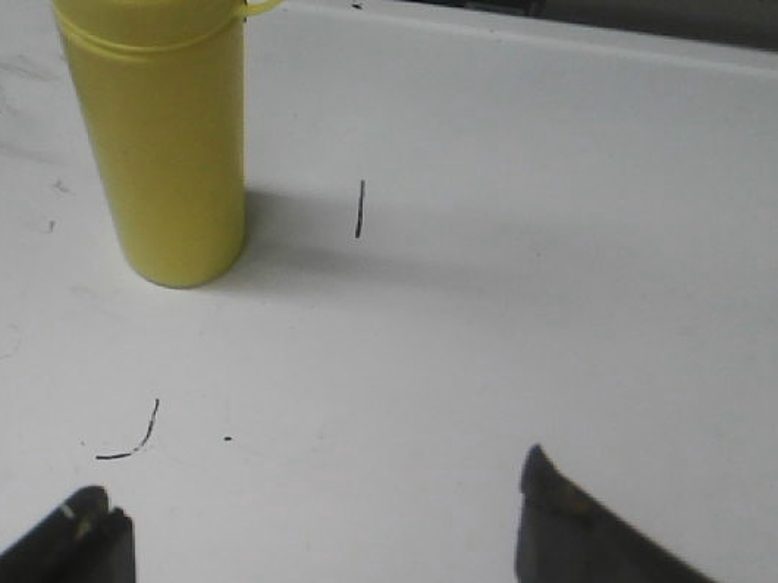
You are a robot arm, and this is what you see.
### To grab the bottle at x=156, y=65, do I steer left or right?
Left, no doubt.

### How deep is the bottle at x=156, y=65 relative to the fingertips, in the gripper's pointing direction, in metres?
Approx. 0.151 metres.

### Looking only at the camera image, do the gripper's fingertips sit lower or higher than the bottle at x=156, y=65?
In the camera image, the gripper's fingertips appear lower than the bottle at x=156, y=65.

